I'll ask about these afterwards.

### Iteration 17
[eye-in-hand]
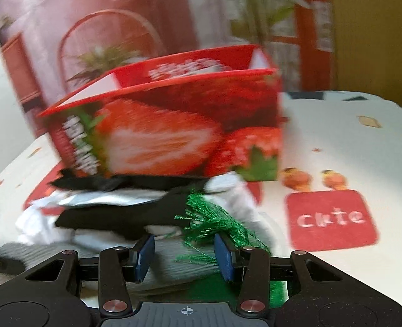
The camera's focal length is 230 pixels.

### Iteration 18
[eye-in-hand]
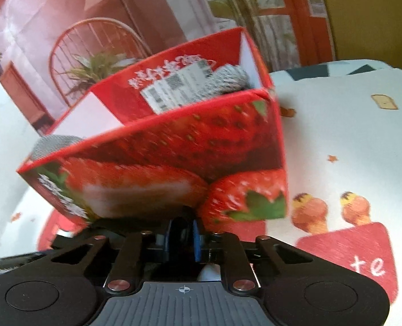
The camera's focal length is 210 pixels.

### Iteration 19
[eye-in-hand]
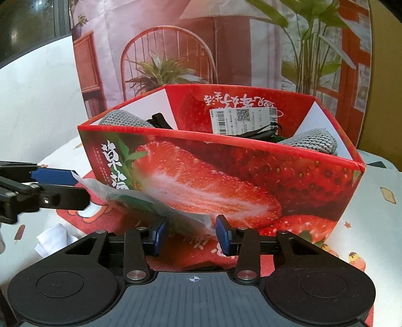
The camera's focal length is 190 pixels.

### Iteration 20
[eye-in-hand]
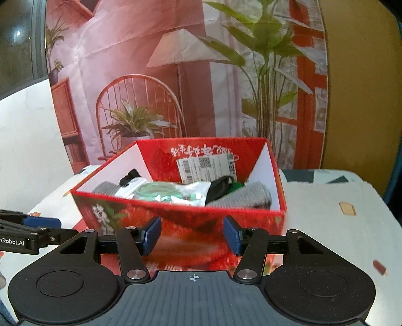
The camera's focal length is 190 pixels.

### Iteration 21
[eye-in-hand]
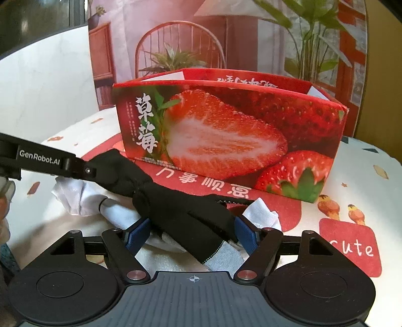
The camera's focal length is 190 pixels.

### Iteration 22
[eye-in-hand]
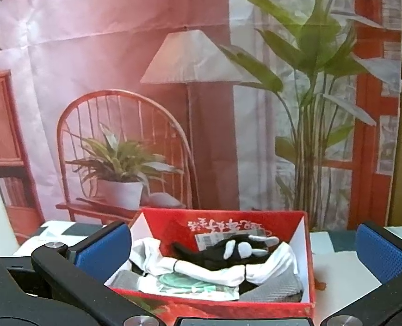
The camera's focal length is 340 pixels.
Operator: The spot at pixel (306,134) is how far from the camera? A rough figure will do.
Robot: 78 cm
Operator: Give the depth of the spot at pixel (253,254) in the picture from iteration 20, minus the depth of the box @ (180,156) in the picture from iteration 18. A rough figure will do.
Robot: -7 cm
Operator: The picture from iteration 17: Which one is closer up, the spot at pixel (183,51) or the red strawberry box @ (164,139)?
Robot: The red strawberry box @ (164,139)
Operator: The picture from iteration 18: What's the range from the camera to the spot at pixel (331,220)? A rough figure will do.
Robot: 16 cm
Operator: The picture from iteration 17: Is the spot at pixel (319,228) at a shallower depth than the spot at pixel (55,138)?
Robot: Yes
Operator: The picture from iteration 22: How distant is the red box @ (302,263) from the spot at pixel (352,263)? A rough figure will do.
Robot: 20 cm
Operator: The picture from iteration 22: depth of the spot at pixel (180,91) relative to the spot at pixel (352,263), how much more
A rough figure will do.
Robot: 19 cm
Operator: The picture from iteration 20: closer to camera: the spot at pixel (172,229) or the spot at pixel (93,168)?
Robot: The spot at pixel (172,229)
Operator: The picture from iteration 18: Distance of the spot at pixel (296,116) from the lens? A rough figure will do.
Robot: 28 cm
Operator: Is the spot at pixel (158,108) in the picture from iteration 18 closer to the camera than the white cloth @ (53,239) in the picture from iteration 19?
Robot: No
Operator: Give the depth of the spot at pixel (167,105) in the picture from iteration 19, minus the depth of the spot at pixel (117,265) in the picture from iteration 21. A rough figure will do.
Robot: 31 cm
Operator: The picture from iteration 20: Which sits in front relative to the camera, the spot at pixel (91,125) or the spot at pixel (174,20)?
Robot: The spot at pixel (174,20)
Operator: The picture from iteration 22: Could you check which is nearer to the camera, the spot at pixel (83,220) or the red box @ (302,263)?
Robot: The red box @ (302,263)
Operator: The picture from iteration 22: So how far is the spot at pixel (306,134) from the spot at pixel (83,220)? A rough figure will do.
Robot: 71 cm
